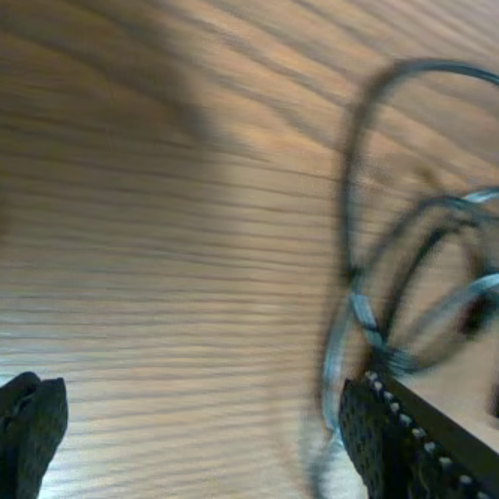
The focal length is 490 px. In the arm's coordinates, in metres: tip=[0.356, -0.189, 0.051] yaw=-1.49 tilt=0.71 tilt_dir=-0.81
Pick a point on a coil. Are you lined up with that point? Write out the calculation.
Coil: pixel (427, 273)
Going straight down, the gripper lands at: (90, 336)
Offset right in the image ≈ 0.168 m
Offset up in the image ≈ 0.009 m
Image right, in the arm's axes = (cos(yaw), sin(yaw)) = (cos(-1.49), sin(-1.49)) = (0.081, -0.997)
Image up, in the arm's axes = (-sin(yaw), cos(yaw)) = (0.997, 0.081)
Move = offset right * image right + offset up * image up = 0.168 * (0.081, -0.997) + 0.009 * (0.997, 0.081) = (0.023, -0.167) m
Goal = tip + move = (0.356, -0.189) + (0.023, -0.167) = (0.379, -0.356) m
Distance to move = sqrt(0.023^2 + (-0.167)^2) = 0.169 m
Lined up (within 0.02 m)? 0.169 >= 0.02, so no
